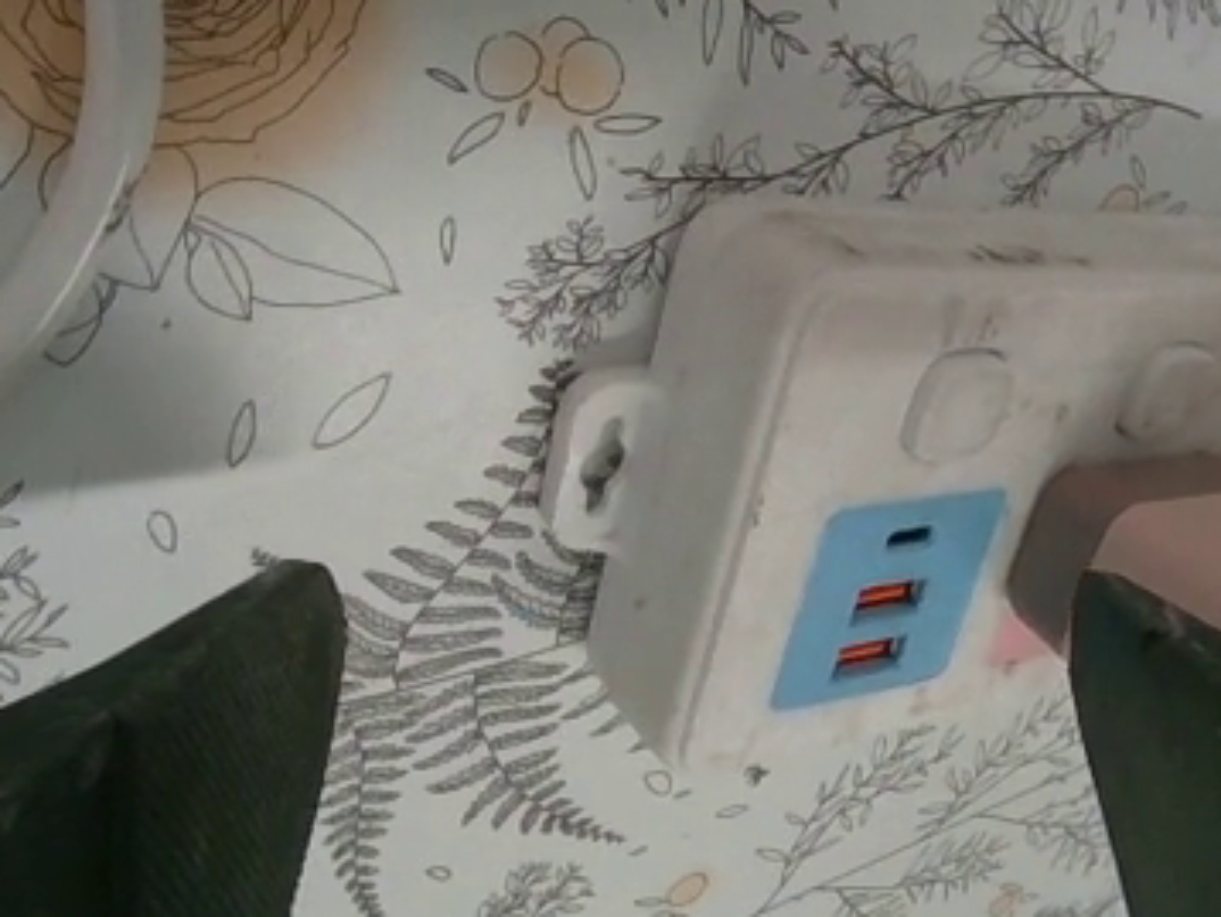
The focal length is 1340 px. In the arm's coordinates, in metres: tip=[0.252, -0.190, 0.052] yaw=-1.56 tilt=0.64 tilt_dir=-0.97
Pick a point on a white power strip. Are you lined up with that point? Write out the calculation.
White power strip: at (874, 380)
Where the gripper would land if lowered vertically: (545, 437)
Error right in the picture ~ 0.031 m
Error up in the picture ~ 0.013 m
Picture right, in the arm's axes = (cos(yaw), sin(yaw)) = (cos(-1.56), sin(-1.56)) = (0.011, -1.000)
Picture up, in the arm's axes = (-sin(yaw), cos(yaw)) = (1.000, 0.011)
Move = error right * picture right + error up * picture up = 0.031 * (0.011, -1.000) + 0.013 * (1.000, 0.011) = (0.013, -0.031) m
Goal = tip + move = (0.252, -0.190) + (0.013, -0.031) = (0.265, -0.221) m
Distance to move = sqrt(0.013**2 + (-0.031)**2) = 0.034 m
Lined up (within 0.02 m)? 0.034 >= 0.02, so no
